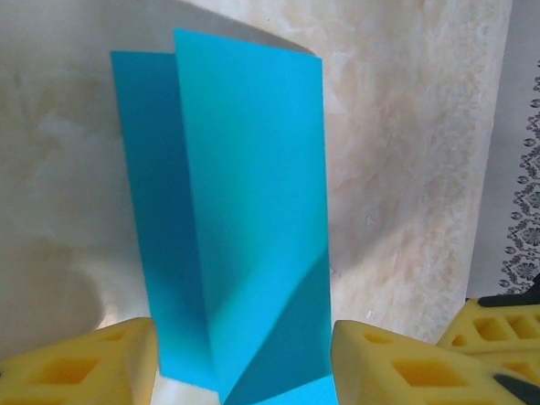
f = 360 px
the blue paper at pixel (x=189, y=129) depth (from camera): 0.082 metres.
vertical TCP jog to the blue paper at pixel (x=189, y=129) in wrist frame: 0.052 metres up.
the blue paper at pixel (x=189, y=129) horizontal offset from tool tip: 0.013 metres to the left.
